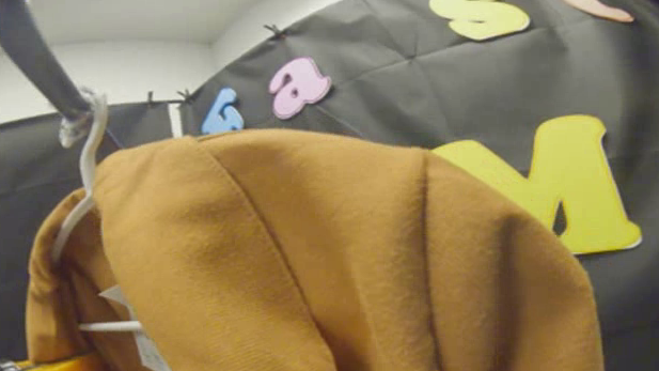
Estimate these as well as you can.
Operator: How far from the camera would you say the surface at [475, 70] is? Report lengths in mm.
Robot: 555 millimeters
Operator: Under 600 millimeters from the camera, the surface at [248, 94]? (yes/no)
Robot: no
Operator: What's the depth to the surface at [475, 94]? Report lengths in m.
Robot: 0.563 meters
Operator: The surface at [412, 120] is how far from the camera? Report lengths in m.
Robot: 0.664 meters
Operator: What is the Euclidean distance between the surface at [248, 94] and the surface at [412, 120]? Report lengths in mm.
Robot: 579 millimeters
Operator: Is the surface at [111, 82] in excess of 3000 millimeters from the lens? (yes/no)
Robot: no
